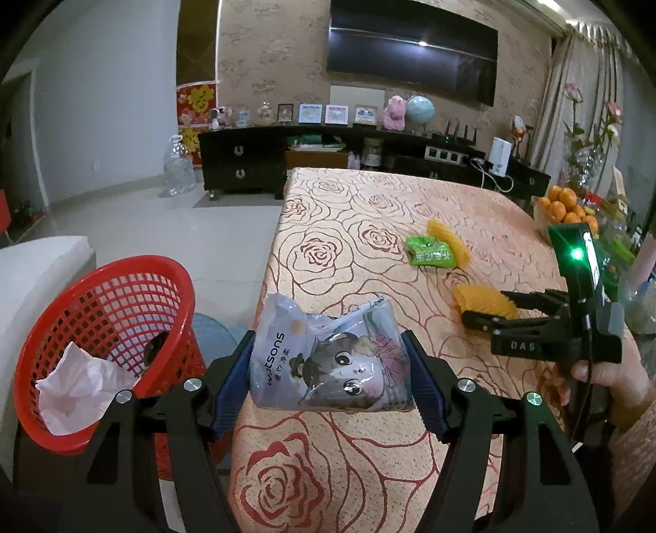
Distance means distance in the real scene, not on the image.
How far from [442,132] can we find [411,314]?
5.613 feet

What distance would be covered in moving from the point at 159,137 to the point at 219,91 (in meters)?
0.626

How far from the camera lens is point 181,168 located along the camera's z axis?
1461 millimetres

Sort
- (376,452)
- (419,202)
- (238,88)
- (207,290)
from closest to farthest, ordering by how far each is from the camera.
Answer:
1. (376,452)
2. (419,202)
3. (207,290)
4. (238,88)

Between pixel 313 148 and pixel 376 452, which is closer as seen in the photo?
pixel 376 452

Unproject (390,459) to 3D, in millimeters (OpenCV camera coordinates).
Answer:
(43, 128, 136)

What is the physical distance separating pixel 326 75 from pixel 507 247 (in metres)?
1.598

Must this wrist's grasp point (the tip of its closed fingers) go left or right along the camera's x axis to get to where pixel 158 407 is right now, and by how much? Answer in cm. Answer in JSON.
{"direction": "left", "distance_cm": 5.7}

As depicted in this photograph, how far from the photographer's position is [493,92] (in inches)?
46.08

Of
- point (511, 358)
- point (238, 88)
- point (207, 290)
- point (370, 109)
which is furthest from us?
point (238, 88)

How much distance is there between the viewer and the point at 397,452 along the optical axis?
0.140 m

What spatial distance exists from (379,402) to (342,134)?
1401 millimetres

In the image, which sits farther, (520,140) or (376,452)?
(520,140)

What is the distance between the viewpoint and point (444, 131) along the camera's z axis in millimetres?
1424

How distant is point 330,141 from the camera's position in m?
1.326

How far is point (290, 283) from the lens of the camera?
0.274 metres

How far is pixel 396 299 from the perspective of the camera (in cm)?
26.3

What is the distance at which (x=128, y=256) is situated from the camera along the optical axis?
38.11 inches

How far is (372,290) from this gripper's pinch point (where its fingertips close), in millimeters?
151

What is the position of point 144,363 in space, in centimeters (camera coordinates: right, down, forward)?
(-19.1, 9.4, 20.1)

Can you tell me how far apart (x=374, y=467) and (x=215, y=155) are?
4.908 ft

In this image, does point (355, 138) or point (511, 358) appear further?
point (355, 138)

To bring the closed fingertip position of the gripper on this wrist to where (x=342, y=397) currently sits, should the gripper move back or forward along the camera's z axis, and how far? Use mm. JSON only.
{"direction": "back", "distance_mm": 41}

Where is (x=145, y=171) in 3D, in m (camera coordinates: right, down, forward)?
(-1.564, -0.866, 1.633)

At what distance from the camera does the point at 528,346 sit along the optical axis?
0.140 metres

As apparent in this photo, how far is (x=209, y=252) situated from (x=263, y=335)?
3.394ft

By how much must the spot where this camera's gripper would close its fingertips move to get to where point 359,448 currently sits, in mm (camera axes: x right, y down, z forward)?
(22, 86, 13)
